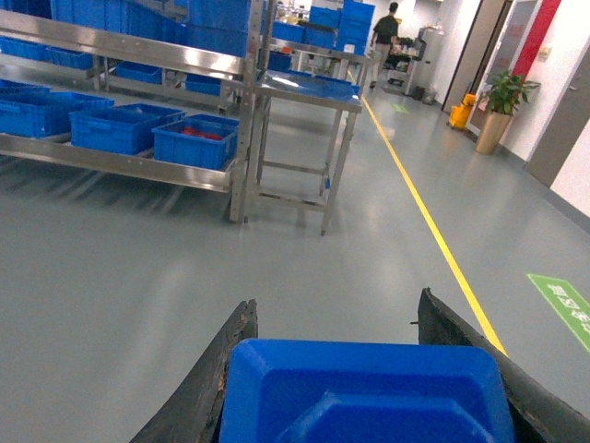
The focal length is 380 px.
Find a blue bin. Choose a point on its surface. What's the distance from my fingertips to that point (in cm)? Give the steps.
Where the fingertips would meet: at (335, 314), depth: about 10.0 cm
Blue bin: at (293, 391), depth: about 6.1 cm
Forward = object depth - fingertip depth = 6.1 - 10.0 = -3.9 cm
Right of the fingertips: about -1.0 cm
Down from the fingertips: about 0.4 cm
Straight-line distance = sqrt(forward^2 + right^2 + down^2) = sqrt((-3.9)^2 + (-1.0)^2 + 0.4^2) = 4.0 cm
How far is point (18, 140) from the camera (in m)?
1.80
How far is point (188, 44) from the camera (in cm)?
200.3
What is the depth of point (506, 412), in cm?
6.1
